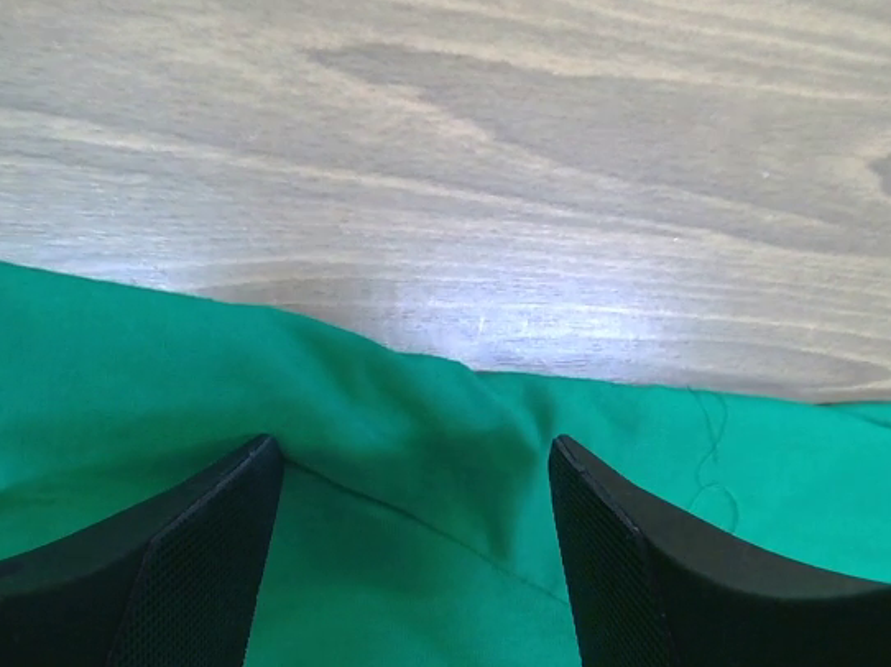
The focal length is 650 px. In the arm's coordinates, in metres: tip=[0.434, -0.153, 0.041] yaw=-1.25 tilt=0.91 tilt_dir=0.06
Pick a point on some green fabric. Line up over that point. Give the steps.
Green fabric: pixel (413, 625)
Spot straight below the gripper: (393, 442)
Offset right in the picture: about 0.007 m
Offset up in the picture: about -0.050 m
Picture right, in the arm's axes = (cos(yaw), sin(yaw)) = (cos(-1.25), sin(-1.25)) = (0.315, -0.949)
Picture up, in the arm's axes = (-sin(yaw), cos(yaw)) = (0.949, 0.315)
Move = offset right * picture right + offset up * picture up = 0.007 * (0.315, -0.949) + (-0.050) * (0.949, 0.315) = (-0.045, -0.022) m
Target = tip + move = (0.434, -0.153) + (-0.045, -0.022) = (0.389, -0.175) m
Distance to move = sqrt((-0.045)^2 + (-0.022)^2) = 0.050 m
Lined up before the move (within 0.02 m)? 0.050 >= 0.02, so no
